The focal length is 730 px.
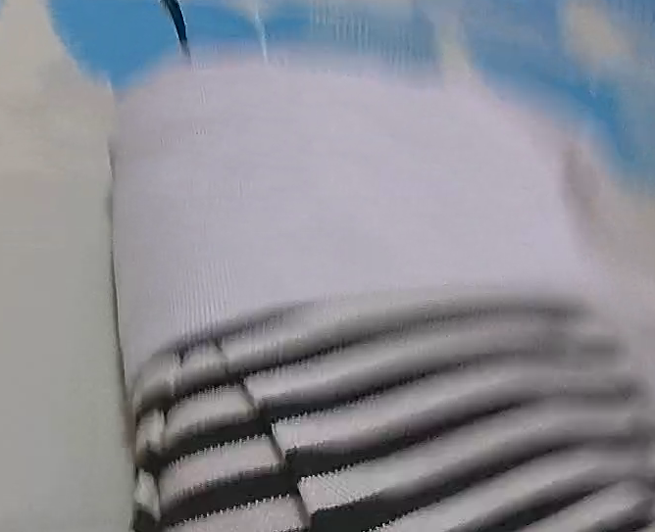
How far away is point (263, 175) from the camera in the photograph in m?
0.263

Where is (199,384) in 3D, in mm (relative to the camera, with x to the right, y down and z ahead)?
(-36, 33, 203)

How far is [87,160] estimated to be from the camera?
0.346 meters

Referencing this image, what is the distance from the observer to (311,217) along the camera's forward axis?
0.823 ft

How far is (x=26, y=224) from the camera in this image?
0.311 meters

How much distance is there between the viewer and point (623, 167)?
553mm

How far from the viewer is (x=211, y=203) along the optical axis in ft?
0.830

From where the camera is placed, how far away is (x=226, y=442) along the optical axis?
0.622 ft

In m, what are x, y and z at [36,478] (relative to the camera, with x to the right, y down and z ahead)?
(-0.106, 0.074, 0.244)

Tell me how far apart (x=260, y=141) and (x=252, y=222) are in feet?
0.142

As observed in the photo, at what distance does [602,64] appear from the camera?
663mm

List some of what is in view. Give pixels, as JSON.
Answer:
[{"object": "small garment", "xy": [348, 366]}]
